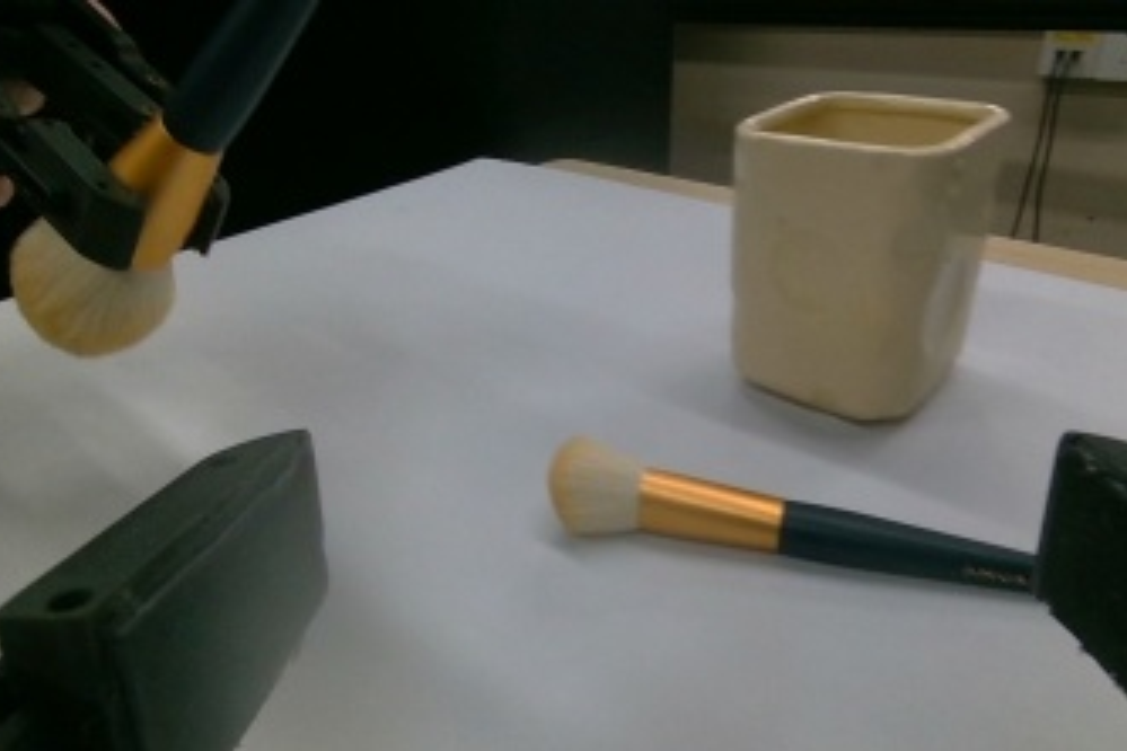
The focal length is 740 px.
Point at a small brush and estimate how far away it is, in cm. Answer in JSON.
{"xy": [614, 498], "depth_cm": 23.9}
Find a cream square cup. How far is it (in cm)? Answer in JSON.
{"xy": [864, 167], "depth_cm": 23.8}
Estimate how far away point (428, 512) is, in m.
0.265
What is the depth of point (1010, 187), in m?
1.347
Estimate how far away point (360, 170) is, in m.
1.099
